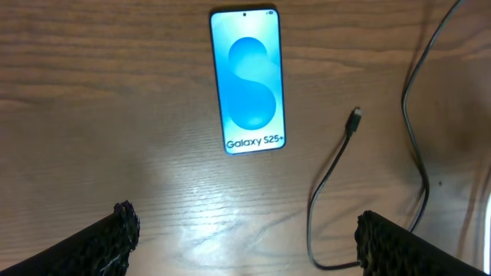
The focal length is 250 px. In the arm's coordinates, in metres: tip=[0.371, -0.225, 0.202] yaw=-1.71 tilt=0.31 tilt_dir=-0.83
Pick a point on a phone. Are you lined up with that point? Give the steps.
Phone: pixel (244, 27)
Spot straight below the gripper: (211, 128)
Gap right in the image ≈ 0.035 m
Gap up in the image ≈ 0.111 m
Image right, in the arm's axes = (cos(yaw), sin(yaw)) = (cos(-1.71), sin(-1.71)) = (-0.139, -0.990)
Image up, in the arm's axes = (-sin(yaw), cos(yaw)) = (0.990, -0.139)
Move = gap right × image right + gap up × image up = 0.035 × (-0.139, -0.990) + 0.111 × (0.990, -0.139) = (0.105, -0.050) m
Target = tip + move = (0.371, -0.225) + (0.105, -0.050) = (0.476, -0.275) m
Length of the move = √(0.105² + (-0.050)²) = 0.116 m
Lined up (within 0.02 m)? 0.116 ≥ 0.02, so no
